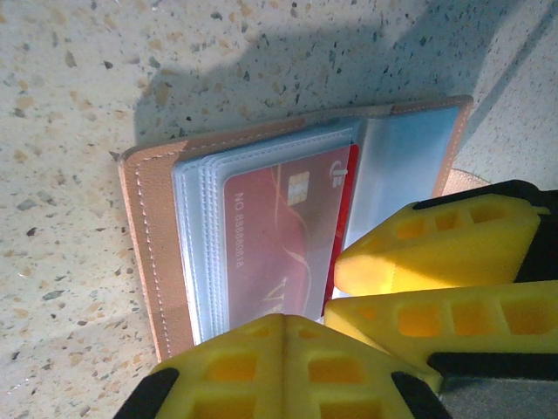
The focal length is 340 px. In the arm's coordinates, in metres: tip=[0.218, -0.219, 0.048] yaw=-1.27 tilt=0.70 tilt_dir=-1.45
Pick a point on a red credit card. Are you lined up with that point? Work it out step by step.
Red credit card: at (283, 224)
Going straight down, the gripper lands at: (235, 283)
Error right in the picture ≈ 0.020 m
Error up in the picture ≈ 0.014 m
Picture right, in the arm's axes = (cos(yaw), sin(yaw)) = (cos(-1.27), sin(-1.27)) = (0.296, -0.955)
Picture up, in the arm's axes = (-sin(yaw), cos(yaw)) = (0.955, 0.296)
Move = error right × picture right + error up × picture up = 0.020 × (0.296, -0.955) + 0.014 × (0.955, 0.296) = (0.019, -0.015) m
Target = tip + move = (0.218, -0.219) + (0.019, -0.015) = (0.237, -0.234) m
Distance to move = √(0.019² + (-0.015)²) = 0.024 m
Lined up (within 0.02 m)? 0.024 ≥ 0.02, so no
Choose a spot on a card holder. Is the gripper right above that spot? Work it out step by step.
Card holder: at (407, 156)
Going straight down, the gripper lands at: (235, 283)
Error right in the picture ≈ 0.087 m
Error up in the picture ≈ 0.019 m
Picture right, in the arm's axes = (cos(yaw), sin(yaw)) = (cos(-1.27), sin(-1.27)) = (0.296, -0.955)
Picture up, in the arm's axes = (-sin(yaw), cos(yaw)) = (0.955, 0.296)
Move = error right × picture right + error up × picture up = 0.087 × (0.296, -0.955) + 0.019 × (0.955, 0.296) = (0.044, -0.077) m
Target = tip + move = (0.218, -0.219) + (0.044, -0.077) = (0.262, -0.296) m
Distance to move = √(0.044² + (-0.077)²) = 0.089 m
Lined up (within 0.02 m)? 0.089 ≥ 0.02, so no
